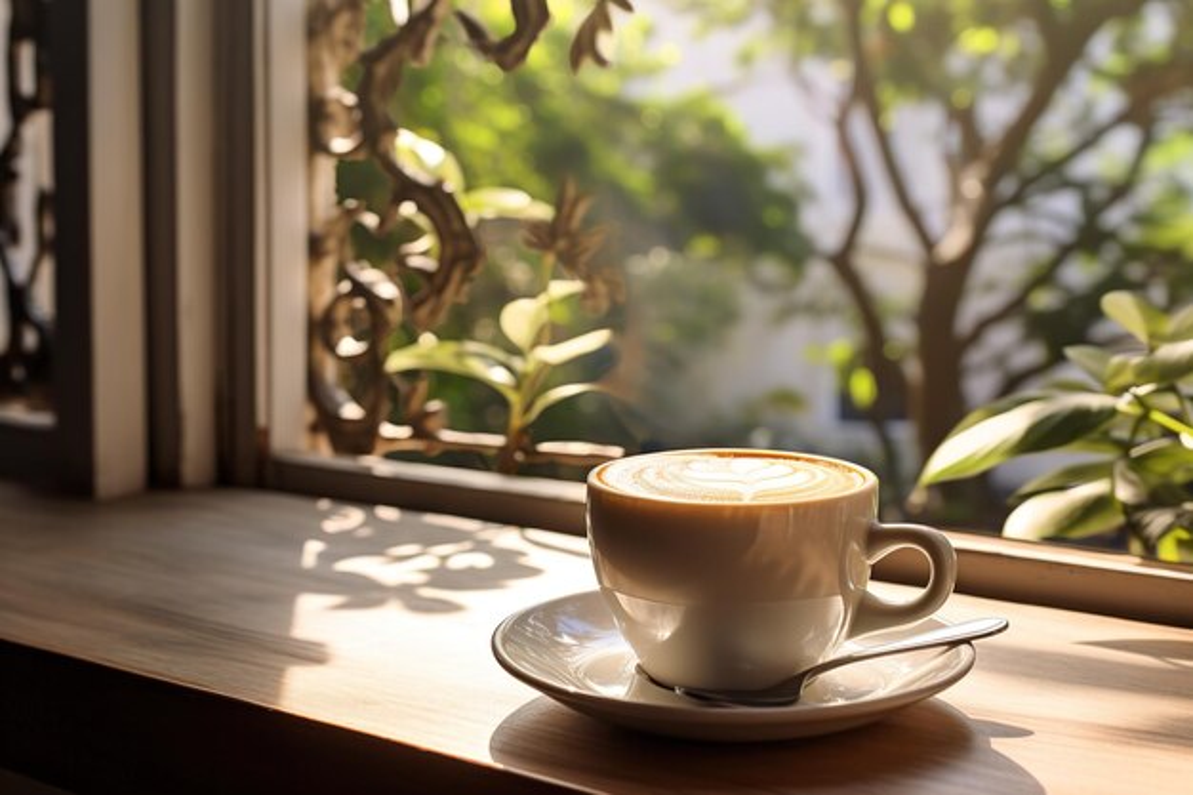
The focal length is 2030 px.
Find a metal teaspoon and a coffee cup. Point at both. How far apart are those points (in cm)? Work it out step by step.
Metal teaspoon: pixel (868, 652), depth ~ 65.9 cm
Coffee cup: pixel (748, 561), depth ~ 63.9 cm
Offset in the image plane ~ 5.1 cm
Depth offset = 65.9 - 63.9 = 2.0 cm
Straight-line distance = sqrt(offset in the image plane**2 + depth offset**2) = sqrt(5.1**2 + 2.0**2) = 5.5 cm
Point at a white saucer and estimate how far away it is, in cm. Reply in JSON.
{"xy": [631, 702], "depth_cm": 63.3}
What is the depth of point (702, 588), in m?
0.644
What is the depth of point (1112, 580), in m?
0.845
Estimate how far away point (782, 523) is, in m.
0.639
